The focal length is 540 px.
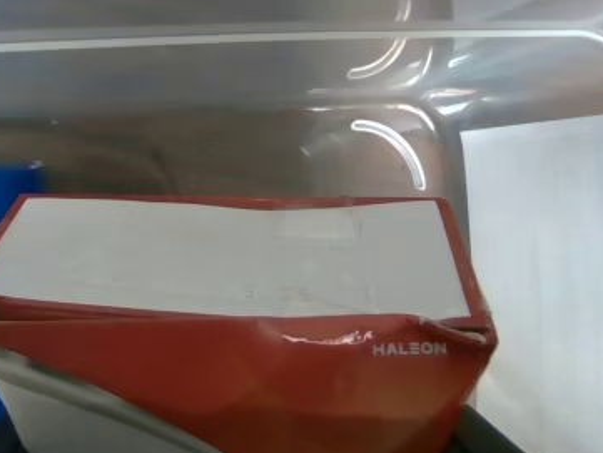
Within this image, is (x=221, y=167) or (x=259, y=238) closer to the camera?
(x=259, y=238)

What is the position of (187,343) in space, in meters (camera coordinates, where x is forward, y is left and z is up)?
(0.062, 0.013, -0.013)

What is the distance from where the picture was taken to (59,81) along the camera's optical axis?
0.441 ft

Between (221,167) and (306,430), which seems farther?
(221,167)

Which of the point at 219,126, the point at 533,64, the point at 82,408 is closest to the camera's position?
the point at 82,408

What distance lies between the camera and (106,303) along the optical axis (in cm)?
6.3

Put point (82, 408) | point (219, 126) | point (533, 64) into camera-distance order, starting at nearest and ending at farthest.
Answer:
point (82, 408)
point (219, 126)
point (533, 64)

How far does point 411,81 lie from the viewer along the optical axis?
17.3 cm

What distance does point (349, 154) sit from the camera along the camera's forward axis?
167 mm

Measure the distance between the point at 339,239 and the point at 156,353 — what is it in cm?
2.8

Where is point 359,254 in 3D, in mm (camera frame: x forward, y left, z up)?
(72, -7, -4)

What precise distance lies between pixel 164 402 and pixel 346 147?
116 mm

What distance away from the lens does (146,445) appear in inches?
2.58

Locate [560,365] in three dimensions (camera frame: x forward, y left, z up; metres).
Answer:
(0.201, -0.087, -0.047)

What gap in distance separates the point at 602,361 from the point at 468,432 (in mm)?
159

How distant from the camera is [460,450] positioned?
0.238ft

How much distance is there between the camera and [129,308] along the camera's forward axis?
62 mm

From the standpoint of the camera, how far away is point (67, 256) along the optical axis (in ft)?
0.223

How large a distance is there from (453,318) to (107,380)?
0.041 meters

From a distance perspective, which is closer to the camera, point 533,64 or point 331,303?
point 331,303

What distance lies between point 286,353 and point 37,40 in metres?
0.115

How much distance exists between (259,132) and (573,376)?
139mm

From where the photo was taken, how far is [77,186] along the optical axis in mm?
138
